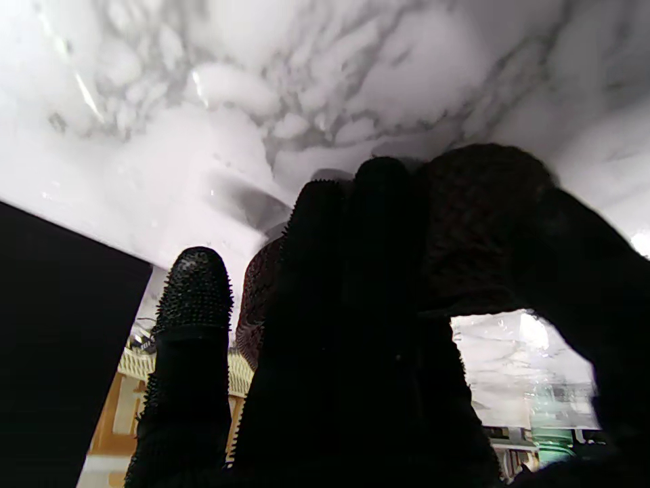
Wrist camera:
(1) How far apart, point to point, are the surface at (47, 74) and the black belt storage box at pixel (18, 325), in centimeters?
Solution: 10.0 centimeters
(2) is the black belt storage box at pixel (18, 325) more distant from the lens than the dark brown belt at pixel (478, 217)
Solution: yes
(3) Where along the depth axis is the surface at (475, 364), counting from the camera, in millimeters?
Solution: 325 millimeters
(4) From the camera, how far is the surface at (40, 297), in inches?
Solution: 6.1 inches
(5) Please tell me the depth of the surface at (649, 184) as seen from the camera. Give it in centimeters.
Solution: 10.3 centimeters
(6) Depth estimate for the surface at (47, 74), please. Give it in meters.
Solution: 0.099 meters
